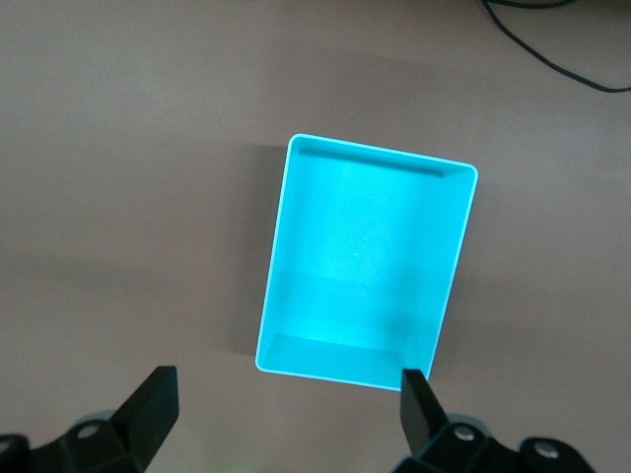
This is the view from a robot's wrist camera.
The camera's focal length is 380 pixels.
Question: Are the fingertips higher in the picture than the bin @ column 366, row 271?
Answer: no

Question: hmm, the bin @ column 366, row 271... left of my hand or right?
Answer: right

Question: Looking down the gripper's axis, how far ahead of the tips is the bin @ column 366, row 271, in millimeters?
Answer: 427mm

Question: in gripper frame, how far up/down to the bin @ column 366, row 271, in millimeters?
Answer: 42mm down

